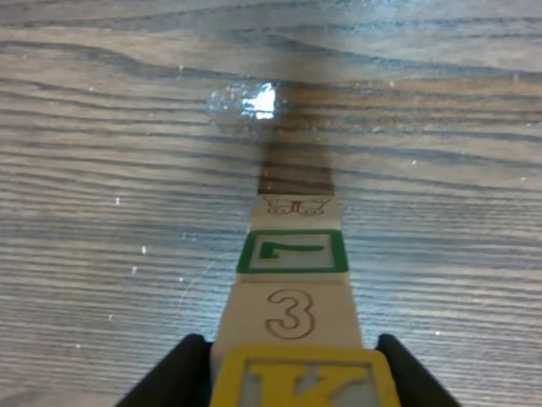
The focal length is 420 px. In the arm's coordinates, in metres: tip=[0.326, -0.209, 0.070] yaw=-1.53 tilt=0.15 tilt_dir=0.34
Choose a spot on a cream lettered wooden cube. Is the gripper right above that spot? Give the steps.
Cream lettered wooden cube: at (283, 211)
Spot straight below the gripper: (286, 235)
Error right in the image ≈ 0.000 m
Error up in the image ≈ 0.015 m
Image right, in the arm's axes = (cos(yaw), sin(yaw)) = (cos(-1.53), sin(-1.53)) = (0.041, -0.999)
Image up, in the arm's axes = (-sin(yaw), cos(yaw)) = (0.999, 0.041)
Move = error right × image right + error up × image up = 0.000 × (0.041, -0.999) + 0.015 × (0.999, 0.041) = (0.015, 0.001) m
Goal = tip + move = (0.326, -0.209) + (0.015, 0.001) = (0.341, -0.208) m
Length of the move = √(0.015² + 0.001²) = 0.015 m
Lined up (within 0.02 m)? 0.015 < 0.02, so yes
